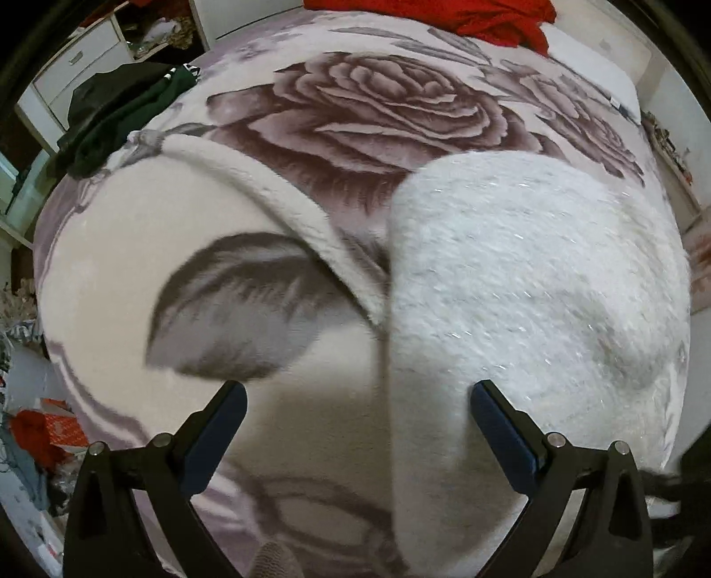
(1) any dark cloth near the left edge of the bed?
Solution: Yes, there's dark cloth at the upper left edge of the bed.
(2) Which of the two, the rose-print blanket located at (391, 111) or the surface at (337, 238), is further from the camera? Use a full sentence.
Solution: Checking the rose-print blanket located at (391, 111) against the surface at (337, 238), the farther from the camera turns out to be the rose-print blanket located at (391, 111).
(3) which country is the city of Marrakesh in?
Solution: Marrakesh is in Morocco.
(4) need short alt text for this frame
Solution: Wrist-camera view of two black gripper fingers over a bed with a floral blanket and a fuzzy white cloth item.
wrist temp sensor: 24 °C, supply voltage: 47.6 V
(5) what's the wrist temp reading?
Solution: 24 °C
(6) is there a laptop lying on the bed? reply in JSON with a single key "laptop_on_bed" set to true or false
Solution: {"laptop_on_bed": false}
